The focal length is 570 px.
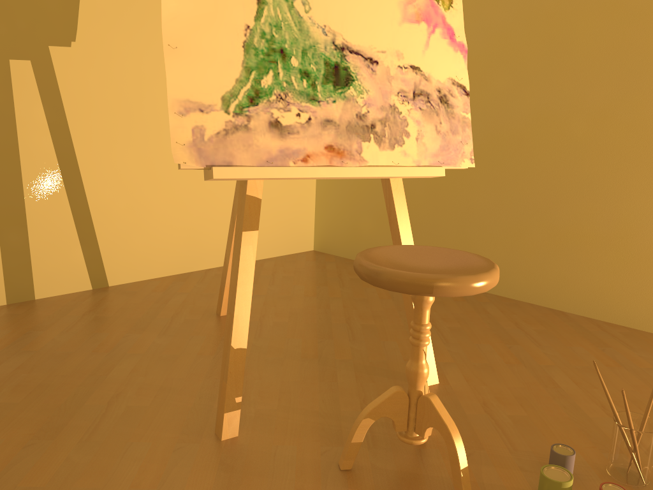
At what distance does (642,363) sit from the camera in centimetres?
221

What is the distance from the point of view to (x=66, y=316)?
2.48m

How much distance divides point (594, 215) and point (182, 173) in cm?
214

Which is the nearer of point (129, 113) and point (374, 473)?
point (374, 473)

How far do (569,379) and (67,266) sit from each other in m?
2.30

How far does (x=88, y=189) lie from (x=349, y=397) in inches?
68.5

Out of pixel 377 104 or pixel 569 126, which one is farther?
pixel 569 126

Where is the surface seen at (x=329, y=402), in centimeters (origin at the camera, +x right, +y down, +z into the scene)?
(1, 50, 179)

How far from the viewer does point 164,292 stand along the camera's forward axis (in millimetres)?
2876

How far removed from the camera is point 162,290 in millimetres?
2909

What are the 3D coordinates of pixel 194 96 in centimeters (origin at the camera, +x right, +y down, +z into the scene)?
(-34, -38, 145)

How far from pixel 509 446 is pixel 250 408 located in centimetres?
76

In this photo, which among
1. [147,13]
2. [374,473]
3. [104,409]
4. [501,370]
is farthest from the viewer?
[147,13]

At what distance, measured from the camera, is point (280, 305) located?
9.01ft

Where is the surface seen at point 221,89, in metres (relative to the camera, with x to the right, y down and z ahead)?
(-0.28, -0.41, 1.48)

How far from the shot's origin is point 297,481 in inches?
54.5

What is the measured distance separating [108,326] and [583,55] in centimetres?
245

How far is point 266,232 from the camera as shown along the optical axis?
367cm

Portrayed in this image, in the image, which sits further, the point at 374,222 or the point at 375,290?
the point at 374,222

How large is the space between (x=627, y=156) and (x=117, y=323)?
237cm

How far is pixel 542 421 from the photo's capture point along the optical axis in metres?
1.73

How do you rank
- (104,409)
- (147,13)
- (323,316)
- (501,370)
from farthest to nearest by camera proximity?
(147,13) → (323,316) → (501,370) → (104,409)

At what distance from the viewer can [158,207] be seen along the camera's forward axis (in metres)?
3.07
